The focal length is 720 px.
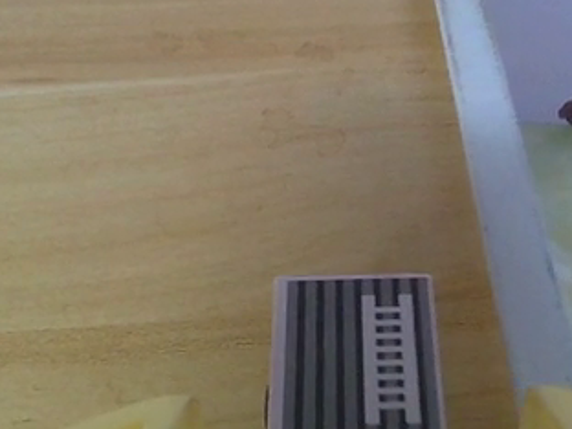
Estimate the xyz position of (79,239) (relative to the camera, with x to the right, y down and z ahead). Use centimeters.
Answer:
(-4.7, 0.5, 17.2)

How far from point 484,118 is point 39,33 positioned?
0.437ft

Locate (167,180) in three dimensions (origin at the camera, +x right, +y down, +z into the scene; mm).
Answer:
(-29, -9, 178)

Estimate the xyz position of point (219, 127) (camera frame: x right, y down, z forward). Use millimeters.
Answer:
(-17, -23, 185)

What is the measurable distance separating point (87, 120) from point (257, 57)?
48mm

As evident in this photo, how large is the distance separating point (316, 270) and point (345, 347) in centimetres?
4.9

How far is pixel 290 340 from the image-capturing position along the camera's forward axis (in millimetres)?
114

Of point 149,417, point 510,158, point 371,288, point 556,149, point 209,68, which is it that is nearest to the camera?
point 149,417

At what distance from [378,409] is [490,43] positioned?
0.092 meters

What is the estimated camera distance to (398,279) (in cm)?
11.8

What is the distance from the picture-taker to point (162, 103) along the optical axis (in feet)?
0.628

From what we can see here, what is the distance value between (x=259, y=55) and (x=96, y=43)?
48 millimetres

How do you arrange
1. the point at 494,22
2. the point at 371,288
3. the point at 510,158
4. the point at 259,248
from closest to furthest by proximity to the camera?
the point at 371,288 → the point at 510,158 → the point at 259,248 → the point at 494,22

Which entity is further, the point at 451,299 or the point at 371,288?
the point at 451,299

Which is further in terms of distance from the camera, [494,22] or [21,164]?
[494,22]

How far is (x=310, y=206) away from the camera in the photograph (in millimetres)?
170

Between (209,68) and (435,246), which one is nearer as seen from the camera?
(435,246)

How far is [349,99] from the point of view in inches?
7.31

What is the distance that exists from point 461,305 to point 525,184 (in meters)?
0.031

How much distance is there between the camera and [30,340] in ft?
0.524

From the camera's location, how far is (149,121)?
0.618ft

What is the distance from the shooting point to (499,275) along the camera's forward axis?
12.9cm

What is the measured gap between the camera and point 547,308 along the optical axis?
0.409 ft
